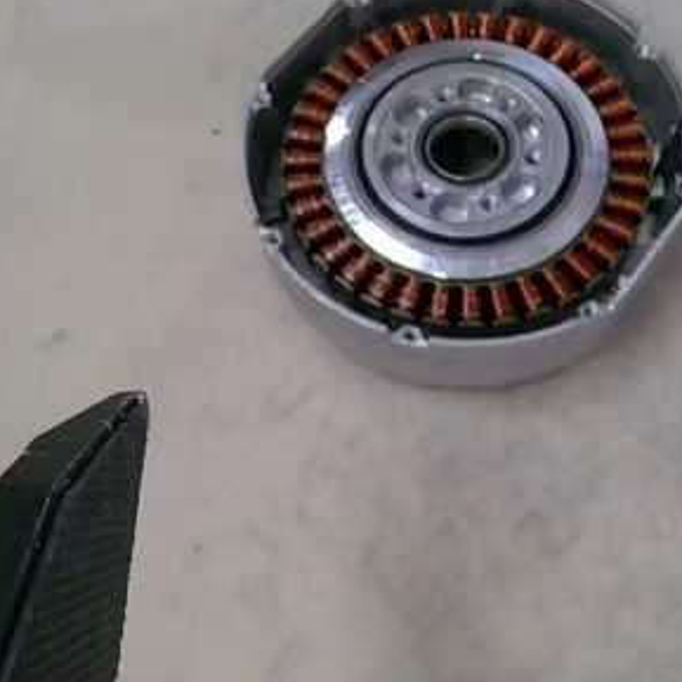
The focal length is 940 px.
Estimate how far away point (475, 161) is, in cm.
19.4
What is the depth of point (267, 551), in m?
0.182
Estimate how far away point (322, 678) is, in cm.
17.1
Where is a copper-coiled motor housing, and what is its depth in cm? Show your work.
Pixel: (466, 206)
Edges: (316, 323), (625, 15)
Size in the image = √((625 - 316)² + (323 - 15)²) = 436 px
Actual size ≈ 9.3 cm
Distance from the camera = focal length · actual size / size in the image = 940 · 9.3 / 436 = 20.1 cm
